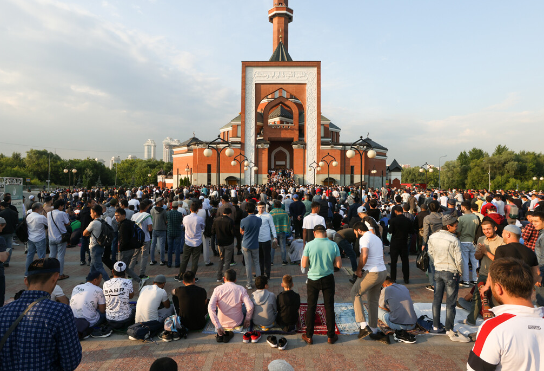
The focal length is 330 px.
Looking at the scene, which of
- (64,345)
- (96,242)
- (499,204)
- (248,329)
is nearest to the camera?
(64,345)

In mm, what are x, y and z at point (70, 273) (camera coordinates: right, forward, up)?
(-5071, 8537, -2195)

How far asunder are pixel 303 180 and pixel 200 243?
31.3 meters

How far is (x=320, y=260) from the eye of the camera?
4.80m

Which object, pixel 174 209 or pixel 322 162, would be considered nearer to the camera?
pixel 174 209

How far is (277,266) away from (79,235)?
5.01 m

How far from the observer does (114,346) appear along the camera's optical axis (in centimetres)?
478

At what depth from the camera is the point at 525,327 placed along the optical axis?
182cm

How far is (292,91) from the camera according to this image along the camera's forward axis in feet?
126

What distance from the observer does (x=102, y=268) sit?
23.4ft

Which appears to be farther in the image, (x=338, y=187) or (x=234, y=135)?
(x=234, y=135)

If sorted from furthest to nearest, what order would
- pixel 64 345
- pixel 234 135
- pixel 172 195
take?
pixel 234 135, pixel 172 195, pixel 64 345

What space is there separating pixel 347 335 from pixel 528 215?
396 centimetres

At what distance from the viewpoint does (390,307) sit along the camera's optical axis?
16.7 feet

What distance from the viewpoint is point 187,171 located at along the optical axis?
4231 centimetres

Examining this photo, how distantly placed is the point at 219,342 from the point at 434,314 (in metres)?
3.26

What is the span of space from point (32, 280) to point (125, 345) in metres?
2.89

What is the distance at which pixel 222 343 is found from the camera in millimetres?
4890

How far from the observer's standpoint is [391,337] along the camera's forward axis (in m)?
5.00

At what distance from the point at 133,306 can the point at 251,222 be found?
265cm

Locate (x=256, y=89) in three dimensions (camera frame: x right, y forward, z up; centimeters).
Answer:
(-184, 3827, 1126)

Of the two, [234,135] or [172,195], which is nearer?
[172,195]

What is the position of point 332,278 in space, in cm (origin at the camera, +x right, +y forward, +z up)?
(89, 484, -133)
